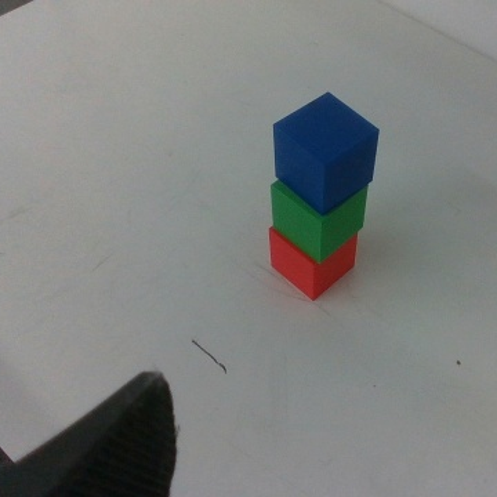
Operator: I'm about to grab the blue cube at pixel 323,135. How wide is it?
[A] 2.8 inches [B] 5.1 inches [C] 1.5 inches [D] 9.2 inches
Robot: A
